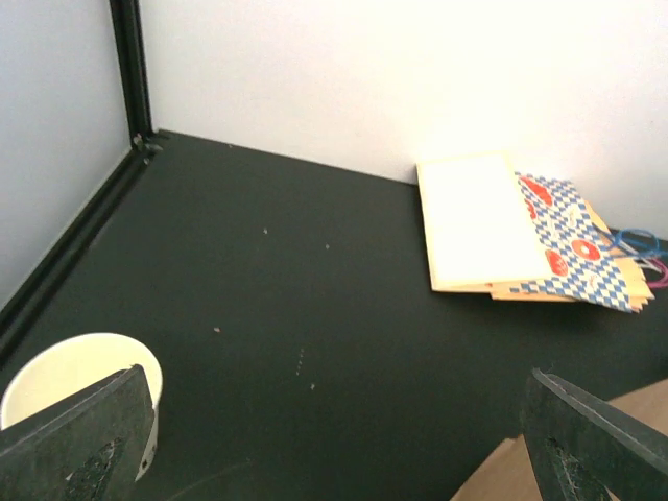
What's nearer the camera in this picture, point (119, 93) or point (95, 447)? point (95, 447)
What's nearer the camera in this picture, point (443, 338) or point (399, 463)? point (399, 463)
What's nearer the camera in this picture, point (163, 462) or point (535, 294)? point (163, 462)
